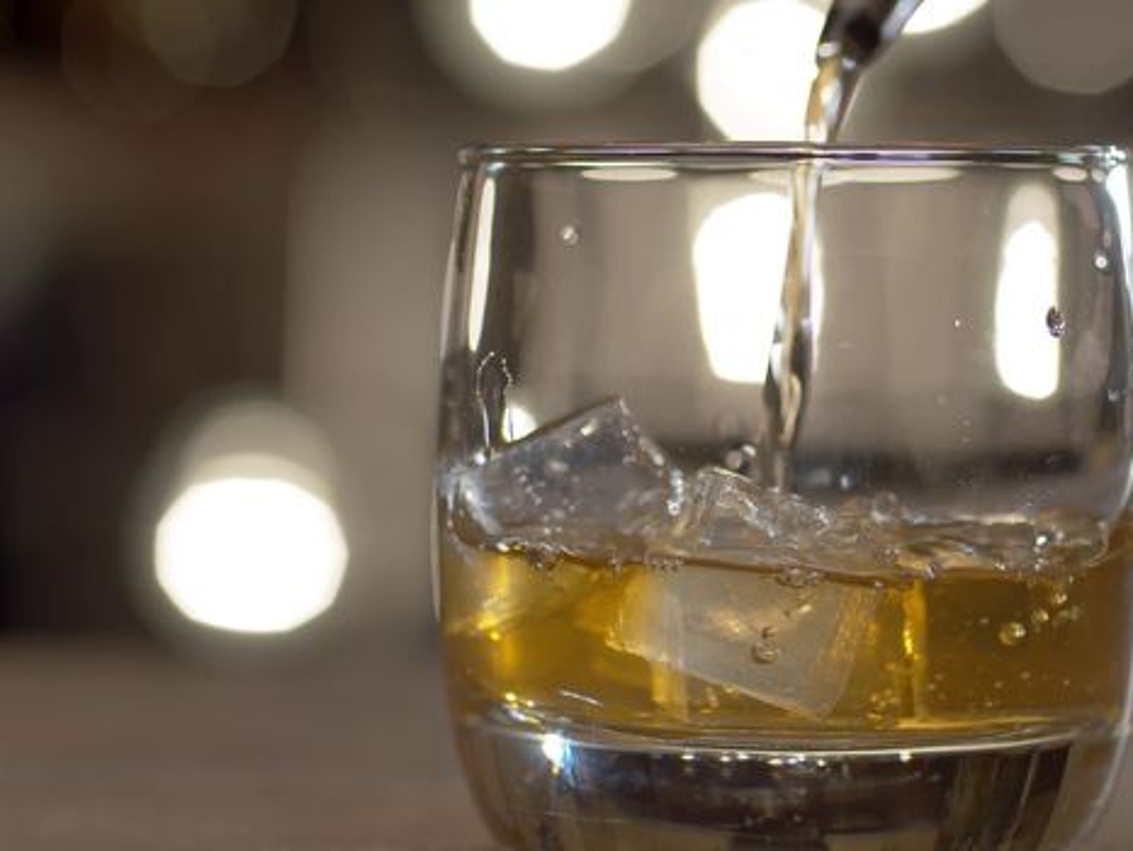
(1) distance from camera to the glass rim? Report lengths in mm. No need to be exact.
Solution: 473 mm.
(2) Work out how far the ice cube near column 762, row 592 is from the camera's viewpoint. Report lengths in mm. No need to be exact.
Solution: 478 mm.
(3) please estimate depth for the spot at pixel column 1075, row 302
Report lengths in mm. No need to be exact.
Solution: 492 mm.
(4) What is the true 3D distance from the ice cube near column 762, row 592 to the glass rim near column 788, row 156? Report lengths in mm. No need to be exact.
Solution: 51 mm.
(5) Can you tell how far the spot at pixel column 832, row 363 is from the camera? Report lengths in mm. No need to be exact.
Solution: 481 mm.
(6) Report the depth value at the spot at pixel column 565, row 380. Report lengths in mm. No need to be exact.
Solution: 488 mm.
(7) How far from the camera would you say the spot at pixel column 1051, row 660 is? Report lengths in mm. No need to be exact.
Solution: 484 mm.
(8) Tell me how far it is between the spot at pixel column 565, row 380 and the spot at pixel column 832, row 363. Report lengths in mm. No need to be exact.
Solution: 33 mm.
